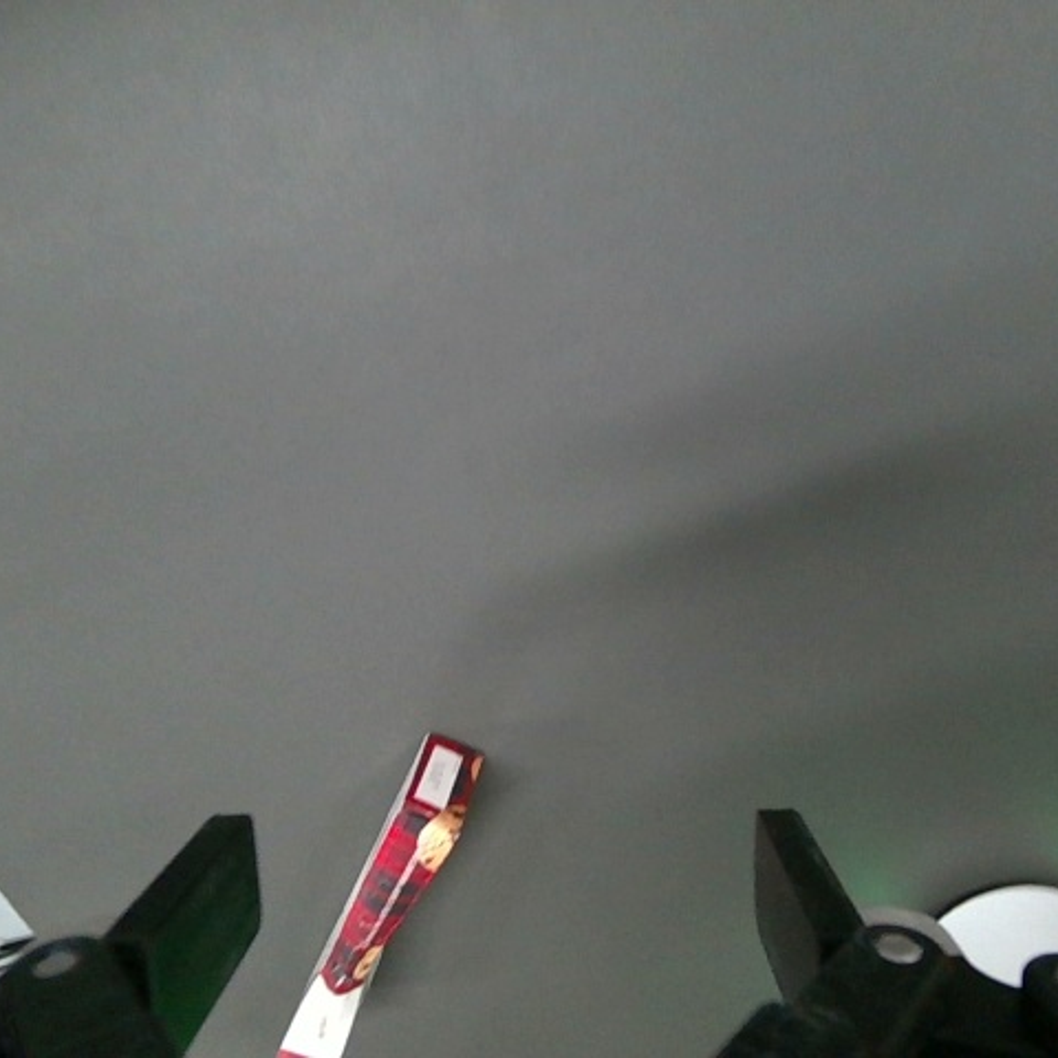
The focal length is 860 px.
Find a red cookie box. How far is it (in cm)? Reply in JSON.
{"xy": [395, 889], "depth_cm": 51.7}
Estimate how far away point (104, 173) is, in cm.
45.9
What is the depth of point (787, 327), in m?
0.484
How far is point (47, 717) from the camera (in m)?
0.579
